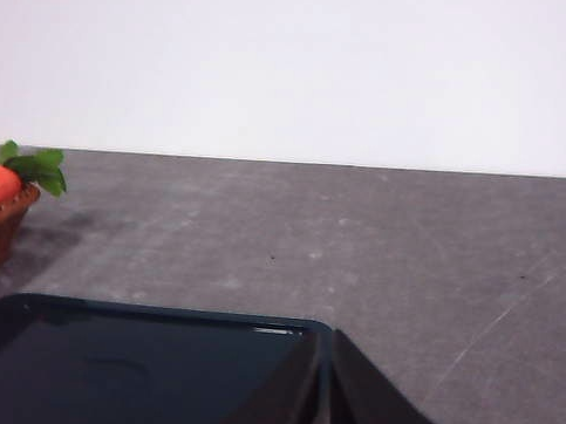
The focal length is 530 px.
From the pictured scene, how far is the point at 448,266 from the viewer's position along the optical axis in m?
0.48

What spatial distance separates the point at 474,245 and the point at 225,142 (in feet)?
1.38

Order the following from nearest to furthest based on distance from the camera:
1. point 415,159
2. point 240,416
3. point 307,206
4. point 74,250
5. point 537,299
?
point 240,416 → point 537,299 → point 74,250 → point 307,206 → point 415,159

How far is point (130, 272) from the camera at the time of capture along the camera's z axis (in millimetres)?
487

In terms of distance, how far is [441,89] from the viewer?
704 mm

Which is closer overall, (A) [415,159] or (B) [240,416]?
(B) [240,416]

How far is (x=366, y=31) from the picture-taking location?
69.7 cm

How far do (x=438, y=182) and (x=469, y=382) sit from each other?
1.330 feet

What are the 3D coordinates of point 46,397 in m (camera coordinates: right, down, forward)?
(-0.144, 0.114, 0.334)

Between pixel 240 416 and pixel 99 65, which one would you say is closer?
pixel 240 416

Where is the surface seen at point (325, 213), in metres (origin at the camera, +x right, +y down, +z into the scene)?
(0.049, 0.002, 0.608)

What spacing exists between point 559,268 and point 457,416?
0.772 feet

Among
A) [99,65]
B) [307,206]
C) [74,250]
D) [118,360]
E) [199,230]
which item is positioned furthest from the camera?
[99,65]

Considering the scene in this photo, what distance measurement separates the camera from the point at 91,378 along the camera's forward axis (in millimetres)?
349

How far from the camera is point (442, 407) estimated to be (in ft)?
1.05

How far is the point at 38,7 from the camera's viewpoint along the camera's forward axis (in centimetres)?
79.2

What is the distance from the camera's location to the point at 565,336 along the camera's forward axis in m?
0.38

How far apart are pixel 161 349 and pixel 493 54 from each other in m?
0.55

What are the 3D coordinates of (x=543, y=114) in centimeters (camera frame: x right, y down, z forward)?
(34.6, -13.1, 68.5)

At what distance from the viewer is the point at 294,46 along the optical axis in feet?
2.39

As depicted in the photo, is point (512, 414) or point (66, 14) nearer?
point (512, 414)

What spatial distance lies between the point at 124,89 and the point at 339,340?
0.77 metres

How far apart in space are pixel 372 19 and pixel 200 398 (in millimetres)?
542
